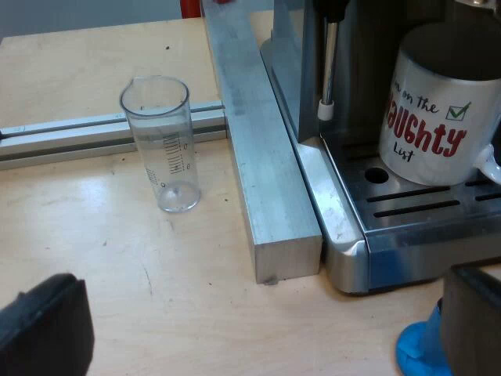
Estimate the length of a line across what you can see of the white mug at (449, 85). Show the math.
Actual span ≈ 11.6 cm
Endpoints: (427, 185), (463, 22)
Span in the image = √((463 - 427)² + (185 - 22)²) = 167 px
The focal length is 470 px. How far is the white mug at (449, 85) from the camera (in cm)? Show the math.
Depth = focal length · actual span / span in the image = 470 · 11.6 / 167 = 32.6 cm
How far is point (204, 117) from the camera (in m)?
0.474
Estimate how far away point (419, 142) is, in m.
0.339
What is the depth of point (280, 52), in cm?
44.0
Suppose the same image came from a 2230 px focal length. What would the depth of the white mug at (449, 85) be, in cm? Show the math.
Depth = focal length · actual span / span in the image = 2230 · 11.6 / 167 = 154.9 cm
